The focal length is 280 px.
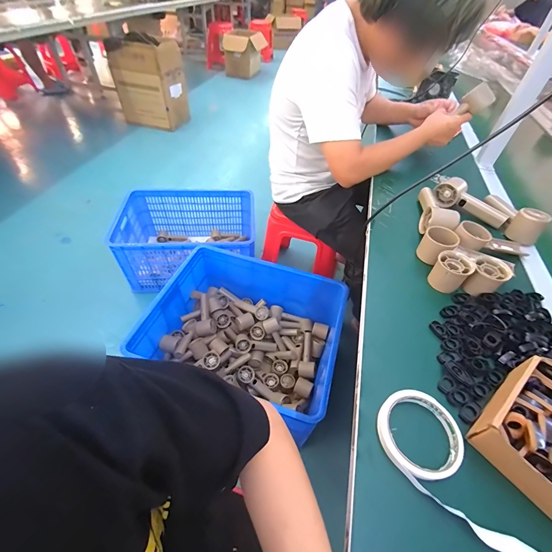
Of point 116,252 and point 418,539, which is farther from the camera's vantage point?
point 116,252

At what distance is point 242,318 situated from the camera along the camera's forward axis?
3.512ft

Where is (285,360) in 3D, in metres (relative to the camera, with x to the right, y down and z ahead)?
(0.036, 0.315, 1.058)

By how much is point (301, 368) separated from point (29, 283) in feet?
5.045

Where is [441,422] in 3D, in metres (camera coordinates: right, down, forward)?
(0.205, 0.182, 0.353)

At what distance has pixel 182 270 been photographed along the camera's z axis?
0.973 metres

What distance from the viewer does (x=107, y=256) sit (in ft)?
5.550

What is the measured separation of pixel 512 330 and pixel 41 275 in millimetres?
1981

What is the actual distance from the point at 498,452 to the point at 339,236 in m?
0.681

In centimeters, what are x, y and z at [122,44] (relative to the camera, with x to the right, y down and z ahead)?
(-99.4, -149.6, 184.3)

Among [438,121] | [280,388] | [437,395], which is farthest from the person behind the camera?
[280,388]

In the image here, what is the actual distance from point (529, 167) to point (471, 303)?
2.281 meters

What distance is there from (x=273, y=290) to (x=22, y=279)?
4.490 ft

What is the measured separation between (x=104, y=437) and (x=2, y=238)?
178.6cm

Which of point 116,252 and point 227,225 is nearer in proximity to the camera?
point 116,252

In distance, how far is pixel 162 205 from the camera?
1.355m

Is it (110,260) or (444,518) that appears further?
(110,260)

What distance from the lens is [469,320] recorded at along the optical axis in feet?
1.464

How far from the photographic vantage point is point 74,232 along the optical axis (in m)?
1.556

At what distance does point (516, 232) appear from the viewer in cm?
58.6

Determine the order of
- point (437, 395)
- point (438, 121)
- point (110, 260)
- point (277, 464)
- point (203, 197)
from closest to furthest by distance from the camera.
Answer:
point (277, 464), point (437, 395), point (438, 121), point (203, 197), point (110, 260)

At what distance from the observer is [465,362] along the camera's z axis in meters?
0.403

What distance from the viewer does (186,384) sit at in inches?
8.56
